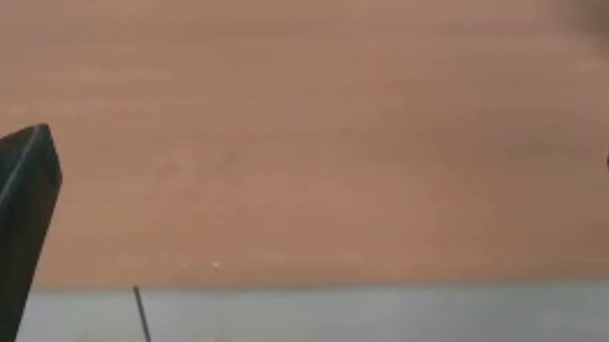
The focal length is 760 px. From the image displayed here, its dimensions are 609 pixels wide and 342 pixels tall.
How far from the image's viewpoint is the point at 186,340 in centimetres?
44.2

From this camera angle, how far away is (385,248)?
417 mm

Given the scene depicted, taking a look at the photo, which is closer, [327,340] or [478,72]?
[327,340]

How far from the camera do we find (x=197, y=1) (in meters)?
0.636

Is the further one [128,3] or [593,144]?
[128,3]

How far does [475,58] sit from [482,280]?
216 mm

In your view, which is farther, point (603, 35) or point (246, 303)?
point (603, 35)

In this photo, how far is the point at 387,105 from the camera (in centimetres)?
51.9

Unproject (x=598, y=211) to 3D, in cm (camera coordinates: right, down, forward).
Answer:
(16.9, 2.4, 43.8)

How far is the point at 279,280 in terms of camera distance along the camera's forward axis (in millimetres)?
400

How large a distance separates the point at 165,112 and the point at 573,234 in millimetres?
271

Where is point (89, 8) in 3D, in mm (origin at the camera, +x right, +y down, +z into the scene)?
(-182, -137, 629)

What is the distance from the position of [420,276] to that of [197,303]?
12.2 centimetres

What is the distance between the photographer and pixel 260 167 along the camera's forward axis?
0.469 meters

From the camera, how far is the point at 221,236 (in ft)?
1.382

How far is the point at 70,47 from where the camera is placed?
0.579 meters

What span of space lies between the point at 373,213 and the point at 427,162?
5.8 cm

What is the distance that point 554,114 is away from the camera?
0.512 meters

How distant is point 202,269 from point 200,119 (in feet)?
0.448

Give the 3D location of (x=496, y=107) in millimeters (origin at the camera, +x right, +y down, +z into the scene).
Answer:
(130, -43, 517)

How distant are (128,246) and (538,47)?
34.8 cm
